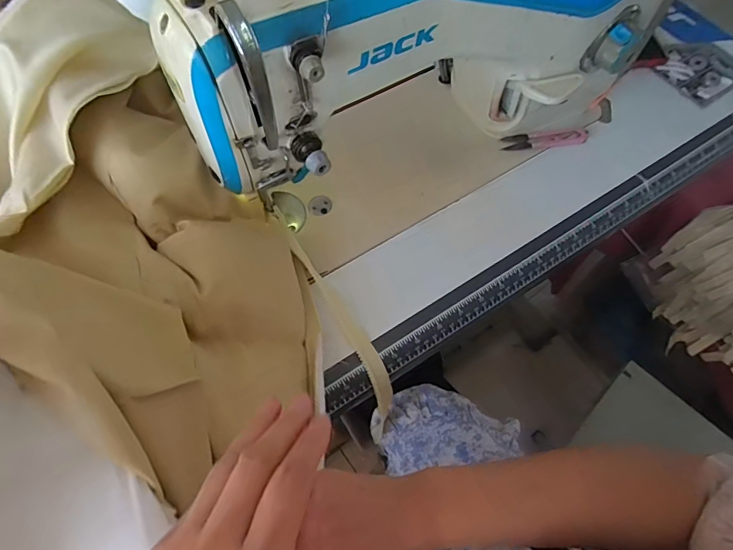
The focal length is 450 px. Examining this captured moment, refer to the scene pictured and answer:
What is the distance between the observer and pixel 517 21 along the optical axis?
361 millimetres

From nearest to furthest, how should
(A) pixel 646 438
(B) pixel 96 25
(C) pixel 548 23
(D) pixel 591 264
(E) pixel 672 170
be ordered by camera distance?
(C) pixel 548 23, (B) pixel 96 25, (E) pixel 672 170, (A) pixel 646 438, (D) pixel 591 264

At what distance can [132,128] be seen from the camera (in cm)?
39.3

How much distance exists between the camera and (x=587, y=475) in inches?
12.31

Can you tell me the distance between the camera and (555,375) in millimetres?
1094

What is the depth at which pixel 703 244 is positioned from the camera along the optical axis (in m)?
0.646

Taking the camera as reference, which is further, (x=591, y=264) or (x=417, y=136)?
(x=591, y=264)

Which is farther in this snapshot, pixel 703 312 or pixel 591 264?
pixel 591 264

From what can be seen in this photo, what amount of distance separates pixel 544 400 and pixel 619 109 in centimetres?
78.9

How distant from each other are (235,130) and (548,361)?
3.312 feet

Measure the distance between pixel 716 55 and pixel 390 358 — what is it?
23.78 inches

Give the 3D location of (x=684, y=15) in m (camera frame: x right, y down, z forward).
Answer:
(0.444, -0.363, 0.612)

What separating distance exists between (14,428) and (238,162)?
0.221 meters

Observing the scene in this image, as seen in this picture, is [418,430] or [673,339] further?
[673,339]

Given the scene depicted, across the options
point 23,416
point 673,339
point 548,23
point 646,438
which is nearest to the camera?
point 23,416

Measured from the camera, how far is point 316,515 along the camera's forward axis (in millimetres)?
200

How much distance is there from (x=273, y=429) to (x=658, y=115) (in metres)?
0.567

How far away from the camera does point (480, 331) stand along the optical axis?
1155mm

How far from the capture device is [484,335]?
3.790 ft

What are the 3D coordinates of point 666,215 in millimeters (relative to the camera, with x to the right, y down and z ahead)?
(481, -95, 695)

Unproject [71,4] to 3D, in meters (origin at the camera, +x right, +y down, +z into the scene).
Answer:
(-0.255, -0.234, 0.405)

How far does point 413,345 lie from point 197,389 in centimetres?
18.8

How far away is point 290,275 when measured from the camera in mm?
414
